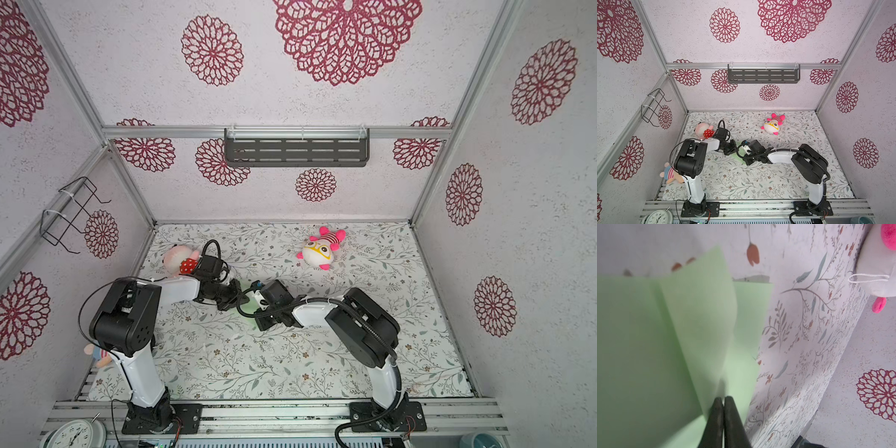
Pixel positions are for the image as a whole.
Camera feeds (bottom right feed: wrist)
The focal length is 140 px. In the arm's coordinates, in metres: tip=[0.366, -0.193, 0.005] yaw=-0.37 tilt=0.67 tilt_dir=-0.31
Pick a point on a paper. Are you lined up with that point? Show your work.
Paper: pixel (621, 340)
Where the gripper would land if lowered straight down: (718, 398)
Error right in the image ≈ -0.042 m
Error up in the image ≈ 0.060 m
Image right, in the arm's axes = (cos(yaw), sin(yaw)) = (cos(-0.37), sin(-0.37)) = (0.932, -0.362)
Image up, in the arm's axes = (-sin(yaw), cos(yaw)) = (0.362, 0.932)
Move = error right × image right + error up × image up = -0.042 × (0.932, -0.362) + 0.060 × (0.362, 0.932) = (-0.017, 0.071) m
Target = tip + move = (0.366, -0.193) + (-0.017, 0.071) = (0.349, -0.122) m
Length of the move = √((-0.017)² + 0.071²) = 0.073 m
Lined up (within 0.02 m)? 0.073 ≥ 0.02, so no
